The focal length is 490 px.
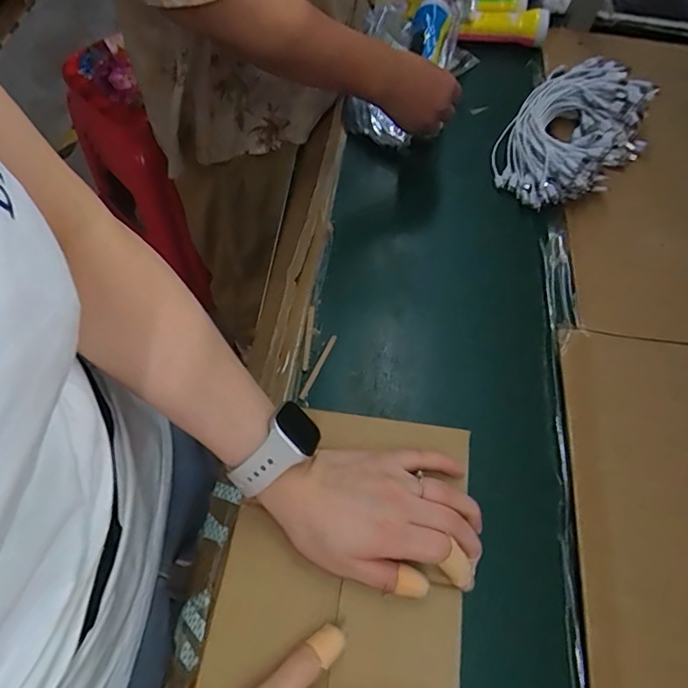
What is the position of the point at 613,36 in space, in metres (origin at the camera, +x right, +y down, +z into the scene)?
(0.366, -0.418, 0.669)

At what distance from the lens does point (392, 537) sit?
0.326 meters

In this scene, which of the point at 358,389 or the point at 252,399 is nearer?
the point at 252,399

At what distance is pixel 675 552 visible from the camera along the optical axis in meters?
0.513

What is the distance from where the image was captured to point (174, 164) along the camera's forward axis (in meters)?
0.673

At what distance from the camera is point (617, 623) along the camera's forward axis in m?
0.558

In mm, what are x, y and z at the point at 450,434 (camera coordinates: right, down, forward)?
(83, 71, 385)

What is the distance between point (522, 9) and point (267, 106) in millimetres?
416

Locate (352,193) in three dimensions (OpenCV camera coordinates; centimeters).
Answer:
(1.3, -23.4, 76.7)

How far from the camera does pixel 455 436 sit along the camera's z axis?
38.4 centimetres

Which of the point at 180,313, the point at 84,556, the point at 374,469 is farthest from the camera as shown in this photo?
the point at 374,469

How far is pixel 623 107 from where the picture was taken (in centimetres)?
60.8

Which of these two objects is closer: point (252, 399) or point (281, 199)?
point (252, 399)

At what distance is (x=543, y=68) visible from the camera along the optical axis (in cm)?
69.5

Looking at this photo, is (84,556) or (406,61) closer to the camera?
(84,556)

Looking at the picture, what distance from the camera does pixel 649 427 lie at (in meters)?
0.531

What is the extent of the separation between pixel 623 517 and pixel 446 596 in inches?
12.21

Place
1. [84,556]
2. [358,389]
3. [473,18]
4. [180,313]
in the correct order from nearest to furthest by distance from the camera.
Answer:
1. [84,556]
2. [180,313]
3. [358,389]
4. [473,18]

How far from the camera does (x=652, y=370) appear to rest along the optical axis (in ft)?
1.742

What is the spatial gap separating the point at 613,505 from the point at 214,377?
0.467m

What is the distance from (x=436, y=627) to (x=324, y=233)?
457 millimetres

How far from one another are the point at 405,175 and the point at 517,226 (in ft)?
0.567

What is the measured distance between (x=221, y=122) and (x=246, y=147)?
48 millimetres
